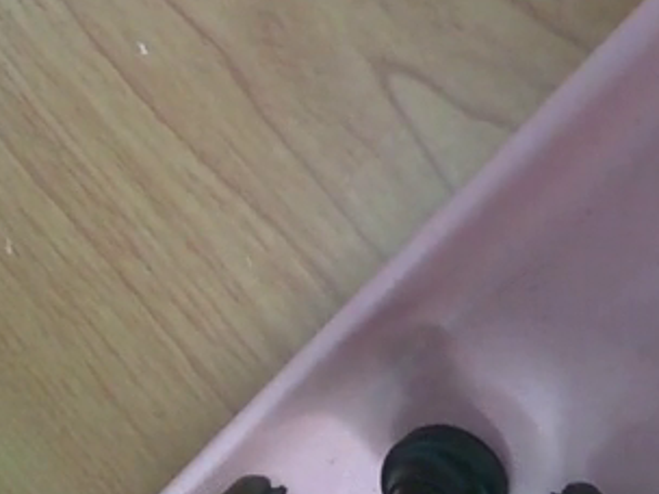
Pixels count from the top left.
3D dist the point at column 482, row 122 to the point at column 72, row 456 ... 9 cm
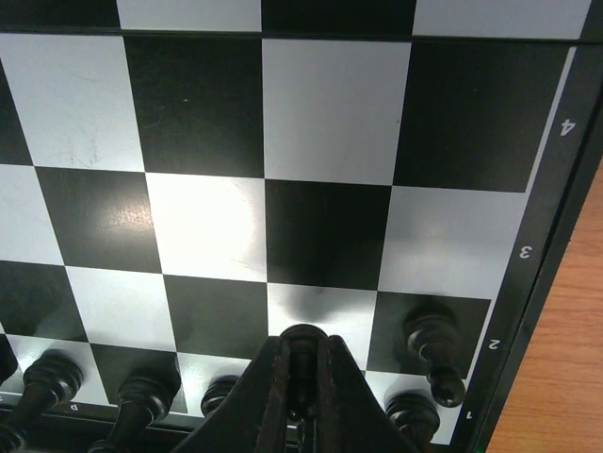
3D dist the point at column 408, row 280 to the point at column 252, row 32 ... 7 cm
